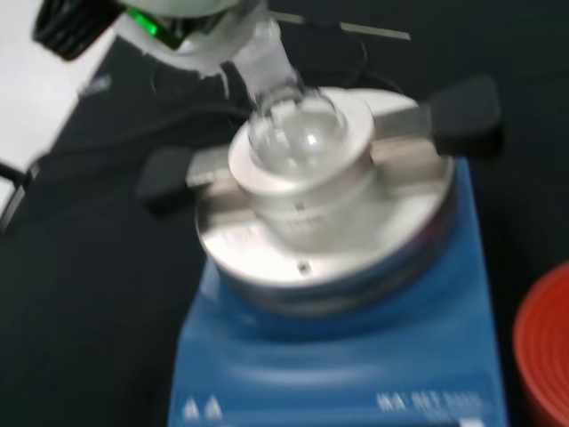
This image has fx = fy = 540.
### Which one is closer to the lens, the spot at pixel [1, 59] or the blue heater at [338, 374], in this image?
the blue heater at [338, 374]

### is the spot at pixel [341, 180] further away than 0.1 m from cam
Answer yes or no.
yes

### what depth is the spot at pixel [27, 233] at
roughly 0.514 m

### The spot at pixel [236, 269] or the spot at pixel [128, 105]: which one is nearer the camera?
the spot at pixel [236, 269]

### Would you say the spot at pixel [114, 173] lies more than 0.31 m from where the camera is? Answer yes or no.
yes

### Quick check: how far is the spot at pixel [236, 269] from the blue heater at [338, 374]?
roughly 0.073 m

